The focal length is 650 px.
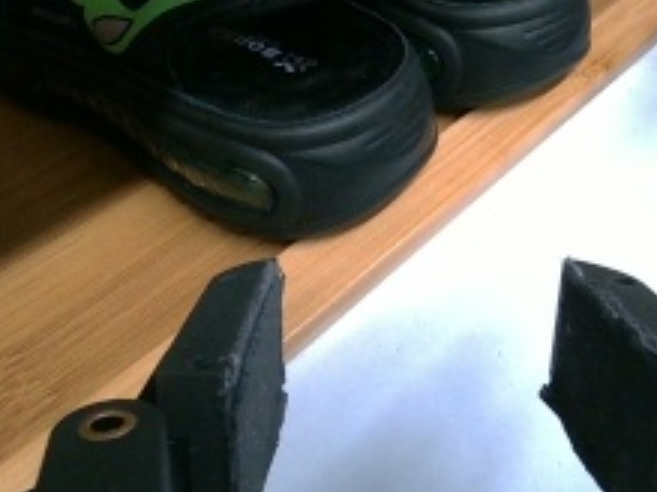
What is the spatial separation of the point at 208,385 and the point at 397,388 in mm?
87

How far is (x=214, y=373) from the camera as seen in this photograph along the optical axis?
0.233 ft

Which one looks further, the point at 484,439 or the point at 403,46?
the point at 403,46

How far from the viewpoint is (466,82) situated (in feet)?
0.620

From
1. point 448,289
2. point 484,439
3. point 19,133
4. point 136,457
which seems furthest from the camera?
point 19,133

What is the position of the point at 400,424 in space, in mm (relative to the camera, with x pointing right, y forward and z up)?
(16, 146, -40)

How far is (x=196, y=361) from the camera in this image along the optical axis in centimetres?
7.3

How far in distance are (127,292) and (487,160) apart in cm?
10.4

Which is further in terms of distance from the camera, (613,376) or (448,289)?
(448,289)

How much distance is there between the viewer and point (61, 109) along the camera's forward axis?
19.6 centimetres

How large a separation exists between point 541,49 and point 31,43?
14.3 centimetres

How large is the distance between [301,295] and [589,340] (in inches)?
3.21

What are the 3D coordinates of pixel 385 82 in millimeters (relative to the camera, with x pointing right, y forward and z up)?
(14, 161, 40)

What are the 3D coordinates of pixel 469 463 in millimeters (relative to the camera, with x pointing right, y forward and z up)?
(31, 140, -48)

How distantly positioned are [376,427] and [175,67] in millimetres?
97

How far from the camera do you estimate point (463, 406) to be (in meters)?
0.148

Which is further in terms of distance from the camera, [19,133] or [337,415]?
[19,133]

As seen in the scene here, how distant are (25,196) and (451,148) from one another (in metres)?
0.119

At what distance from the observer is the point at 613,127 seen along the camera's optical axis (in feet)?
0.689

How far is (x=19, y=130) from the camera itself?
0.199m

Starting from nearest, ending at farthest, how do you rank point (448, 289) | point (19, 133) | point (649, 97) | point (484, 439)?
point (484, 439)
point (448, 289)
point (19, 133)
point (649, 97)

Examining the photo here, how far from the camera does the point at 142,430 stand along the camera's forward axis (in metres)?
0.066

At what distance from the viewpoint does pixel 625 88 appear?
8.77 inches
